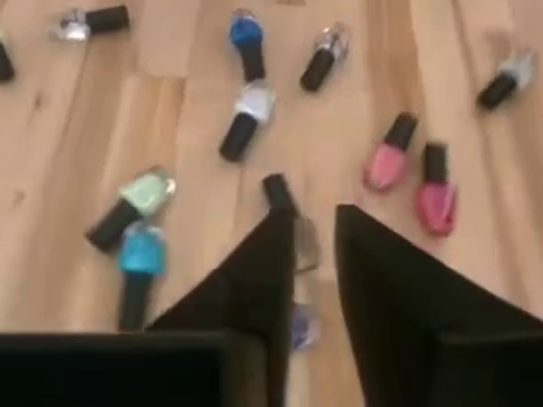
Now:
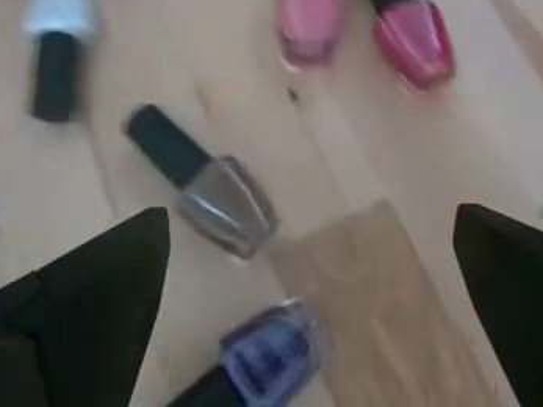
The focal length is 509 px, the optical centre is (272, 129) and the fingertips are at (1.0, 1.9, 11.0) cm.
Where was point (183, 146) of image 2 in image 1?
[288, 204]
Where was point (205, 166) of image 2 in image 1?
[296, 219]
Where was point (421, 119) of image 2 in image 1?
[422, 249]
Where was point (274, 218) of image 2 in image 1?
[319, 261]
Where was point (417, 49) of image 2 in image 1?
[434, 212]
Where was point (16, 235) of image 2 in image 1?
[184, 208]
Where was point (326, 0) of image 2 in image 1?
[397, 163]
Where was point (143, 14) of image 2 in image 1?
[295, 125]
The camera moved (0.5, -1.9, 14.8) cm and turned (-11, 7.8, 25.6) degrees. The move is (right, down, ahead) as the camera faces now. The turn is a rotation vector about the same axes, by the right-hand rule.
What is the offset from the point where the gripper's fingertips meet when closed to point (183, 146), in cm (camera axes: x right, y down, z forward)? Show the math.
In image 1: (288, 204)
Lens distortion: small
Corrected for the turn = (288, 204) rotated by (11, -7.8, -25.6) degrees = (230, 110)
Parallax in x = 230 - 183 = 47 px
Pixels from centre = 230 - 272 = -42 px
Depth = (focal length · move right - pixels from centre · move ahead) / parallax = (509 · 0.5 - (-42) · 14.8) / 47 = (254.5 - (-621.6)) / 47 = 876.1 / 47 = 18.6 cm
Right of the camera = (x - centre x) · depth / focal length = (183 - 272) · 18.6 / 509 = -3.3 cm
Down from the camera = (y - centre y) · depth / focal length = (146 - 129) · 18.6 / 509 = 0.6 cm
Offset = (right, down, depth) - fingertips = (-3.3, 0.6, 18.6) - (1.0, 1.9, 11.0) = (-4.3, -1.3, 7.6) cm
Is that point where the fingertips would close? no
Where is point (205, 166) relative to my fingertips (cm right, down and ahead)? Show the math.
In image 1: (296, 219)
Lens distortion: small
Corrected for the turn = (296, 219) rotated by (11, -7.8, -25.6) degrees = (243, 120)
Parallax in y = 120 - 166 = -46 px
Pixels from centre = 120 - 129 = -9 px
Depth = (focal length · move down - pixels from centre · move ahead) / parallax = (509 · (-1.9) - (-9) · 14.8) / (-46) = (-967.1 - (-133.2)) / (-46) = -833.9 / (-46) = 18.1 cm
Right of the camera = (x - centre x) · depth / focal length = (205 - 272) · 18.1 / 509 = -2.4 cm
Down from the camera = (y - centre y) · depth / focal length = (166 - 129) · 18.1 / 509 = 1.3 cm
Offset = (right, down, depth) - fingertips = (-2.4, 1.3, 18.1) - (1.0, 1.9, 11.0) = (-3.4, -0.6, 7.1) cm
Is that point where the fingertips would close? no
